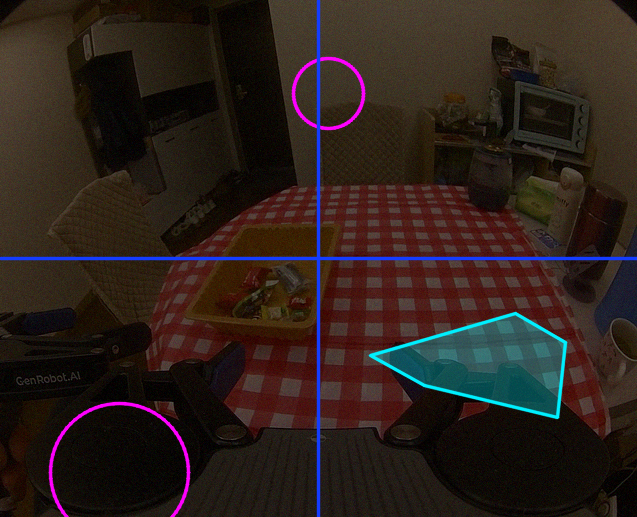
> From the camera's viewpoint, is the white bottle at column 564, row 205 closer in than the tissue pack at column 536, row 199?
Yes
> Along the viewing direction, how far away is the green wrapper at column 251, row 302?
495 mm
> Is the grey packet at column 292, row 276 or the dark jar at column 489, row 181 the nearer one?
The grey packet
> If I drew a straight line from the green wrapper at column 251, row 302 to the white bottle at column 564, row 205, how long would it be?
716 mm
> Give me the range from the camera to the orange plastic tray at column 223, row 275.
531 mm
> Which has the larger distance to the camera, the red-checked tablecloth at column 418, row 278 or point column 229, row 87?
Point column 229, row 87
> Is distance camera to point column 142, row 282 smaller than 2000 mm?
Yes
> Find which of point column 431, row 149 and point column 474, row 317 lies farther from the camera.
Point column 431, row 149
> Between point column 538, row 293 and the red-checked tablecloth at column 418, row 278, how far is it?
245 mm
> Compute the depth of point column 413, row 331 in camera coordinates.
437 mm
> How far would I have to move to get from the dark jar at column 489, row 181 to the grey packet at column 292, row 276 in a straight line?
560 mm
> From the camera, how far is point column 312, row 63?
1303 mm
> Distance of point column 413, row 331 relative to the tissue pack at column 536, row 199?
573 mm
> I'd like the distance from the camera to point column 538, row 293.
450 mm
